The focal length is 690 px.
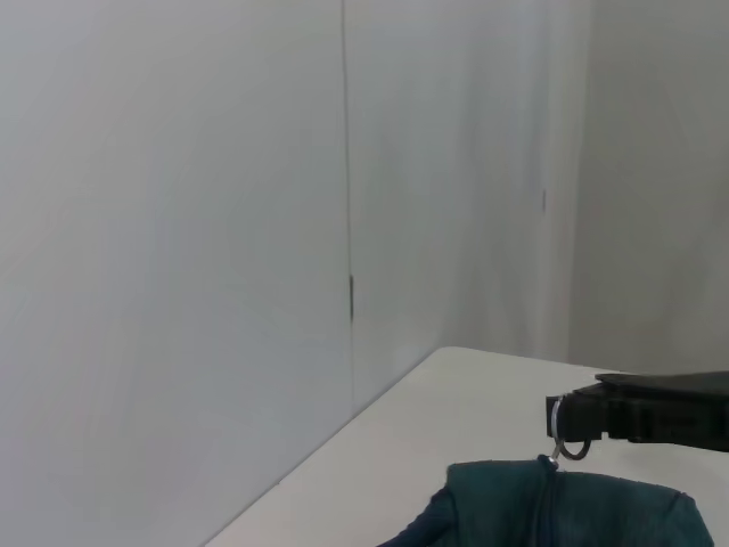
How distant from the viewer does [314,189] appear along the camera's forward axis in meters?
0.57

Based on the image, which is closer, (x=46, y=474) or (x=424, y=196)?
(x=46, y=474)

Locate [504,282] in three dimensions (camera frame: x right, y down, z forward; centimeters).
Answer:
(23.3, 0.9, 110.3)

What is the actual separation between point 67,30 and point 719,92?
139.3 cm

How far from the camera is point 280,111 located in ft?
1.70

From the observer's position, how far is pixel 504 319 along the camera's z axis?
1126mm

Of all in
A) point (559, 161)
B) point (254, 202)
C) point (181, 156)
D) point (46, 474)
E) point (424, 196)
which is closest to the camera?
point (46, 474)

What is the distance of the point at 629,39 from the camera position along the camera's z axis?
146.5cm

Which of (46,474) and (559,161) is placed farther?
(559,161)

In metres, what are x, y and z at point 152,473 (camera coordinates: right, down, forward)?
(-0.128, 0.123, 0.437)

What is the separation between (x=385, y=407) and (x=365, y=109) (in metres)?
0.30

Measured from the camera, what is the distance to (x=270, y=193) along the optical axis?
0.52 m

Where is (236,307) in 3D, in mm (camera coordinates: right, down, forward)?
(-86, 22, 494)

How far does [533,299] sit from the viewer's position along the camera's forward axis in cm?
129.9

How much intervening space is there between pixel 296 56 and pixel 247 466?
313 millimetres

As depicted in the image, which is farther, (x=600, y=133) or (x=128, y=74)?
(x=600, y=133)

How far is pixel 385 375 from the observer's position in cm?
73.8

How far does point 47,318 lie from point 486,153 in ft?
2.34

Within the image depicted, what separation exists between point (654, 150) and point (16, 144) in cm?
141.8

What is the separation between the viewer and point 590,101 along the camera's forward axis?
5.016ft

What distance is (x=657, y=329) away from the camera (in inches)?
61.72

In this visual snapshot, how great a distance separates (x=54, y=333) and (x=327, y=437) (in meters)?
0.33

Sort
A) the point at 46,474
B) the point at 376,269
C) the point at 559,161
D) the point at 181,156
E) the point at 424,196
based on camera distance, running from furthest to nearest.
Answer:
the point at 559,161
the point at 424,196
the point at 376,269
the point at 181,156
the point at 46,474
